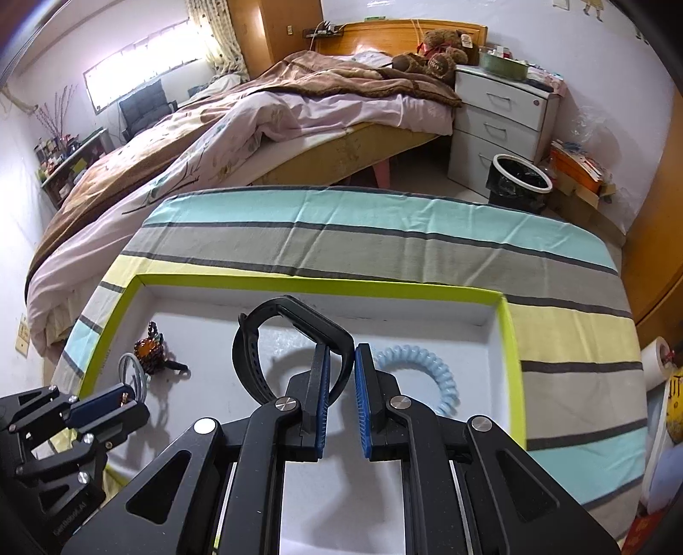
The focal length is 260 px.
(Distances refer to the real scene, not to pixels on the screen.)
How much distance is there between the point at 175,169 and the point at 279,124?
0.305 metres

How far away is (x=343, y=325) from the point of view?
16.3cm

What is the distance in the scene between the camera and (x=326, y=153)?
700mm

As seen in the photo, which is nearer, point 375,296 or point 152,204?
point 375,296

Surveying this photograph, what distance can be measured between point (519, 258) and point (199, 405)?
0.853 ft

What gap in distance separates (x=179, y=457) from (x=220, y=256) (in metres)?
0.195

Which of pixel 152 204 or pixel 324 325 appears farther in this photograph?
pixel 152 204

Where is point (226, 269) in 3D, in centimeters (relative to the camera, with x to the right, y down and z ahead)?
(-9.6, -1.5, 20.9)

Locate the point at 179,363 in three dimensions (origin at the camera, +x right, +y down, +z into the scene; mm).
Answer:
(-109, 52, 150)

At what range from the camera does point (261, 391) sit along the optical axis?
0.391ft

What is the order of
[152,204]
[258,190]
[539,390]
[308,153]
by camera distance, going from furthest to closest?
[308,153] > [152,204] > [258,190] > [539,390]

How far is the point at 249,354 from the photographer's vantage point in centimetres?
12.7

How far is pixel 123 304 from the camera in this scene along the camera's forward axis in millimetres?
165

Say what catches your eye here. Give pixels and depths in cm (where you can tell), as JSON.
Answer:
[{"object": "bin", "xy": [519, 179]}, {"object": "black wristband", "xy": [252, 342], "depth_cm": 13.2}, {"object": "pale blue spiral hair tie", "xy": [427, 367]}, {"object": "striped cloth", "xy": [384, 239], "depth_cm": 20.6}, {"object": "bed", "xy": [256, 120], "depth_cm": 52.7}]

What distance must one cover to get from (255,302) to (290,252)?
57mm

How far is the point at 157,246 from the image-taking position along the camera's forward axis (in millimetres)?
248

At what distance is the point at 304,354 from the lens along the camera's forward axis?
0.155m

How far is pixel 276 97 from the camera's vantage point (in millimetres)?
575
